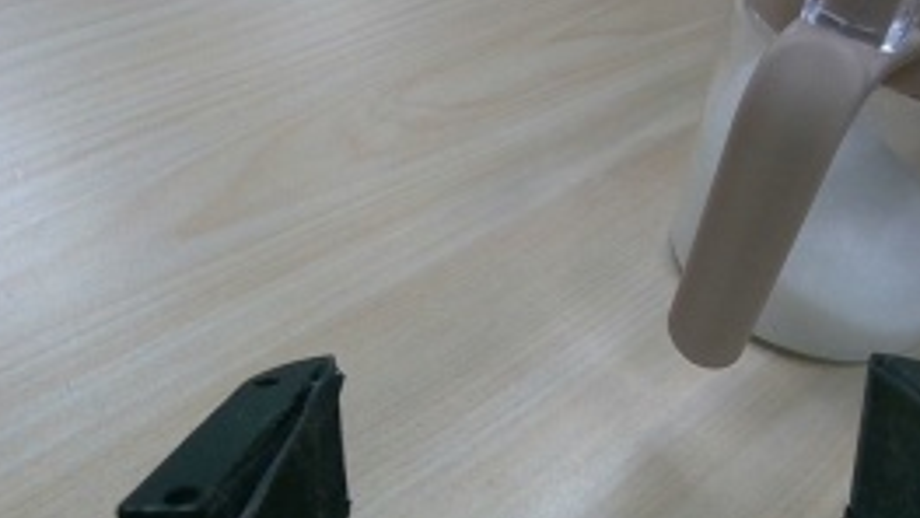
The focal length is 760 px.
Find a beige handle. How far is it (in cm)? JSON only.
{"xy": [816, 75], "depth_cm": 11.9}
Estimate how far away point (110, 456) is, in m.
0.163
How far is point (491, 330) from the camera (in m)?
0.195
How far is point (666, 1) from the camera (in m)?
0.323
